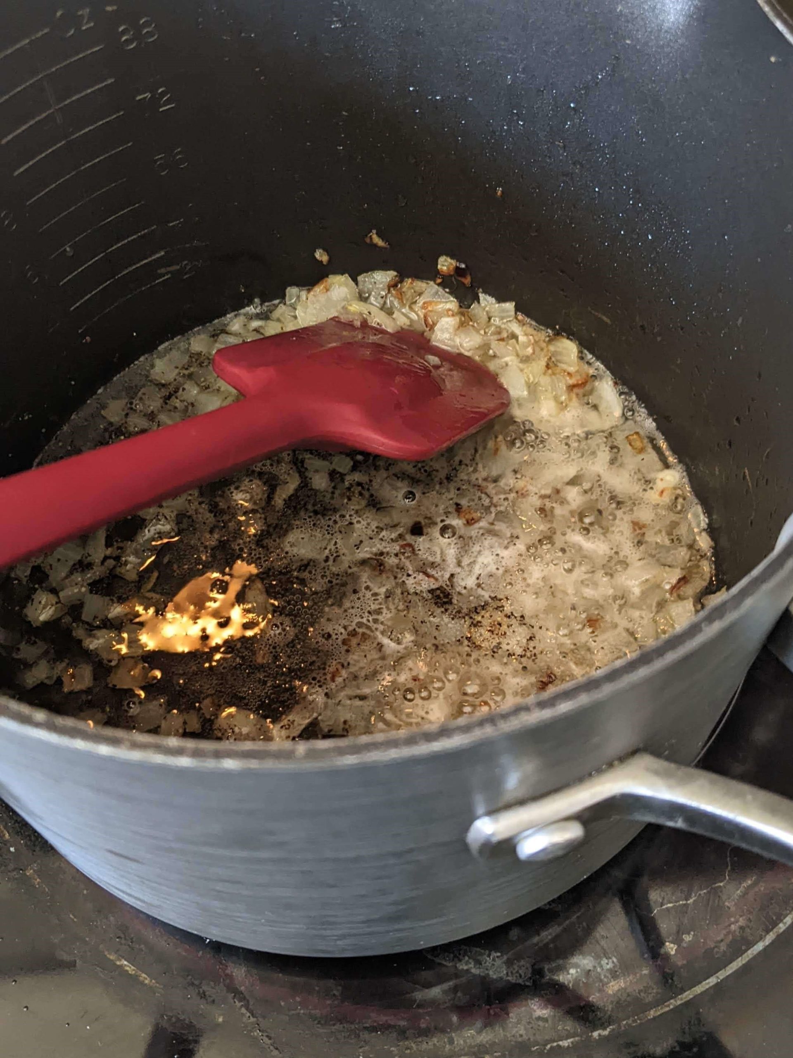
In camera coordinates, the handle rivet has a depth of 279 millimeters.
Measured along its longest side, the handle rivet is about 15 millimeters.
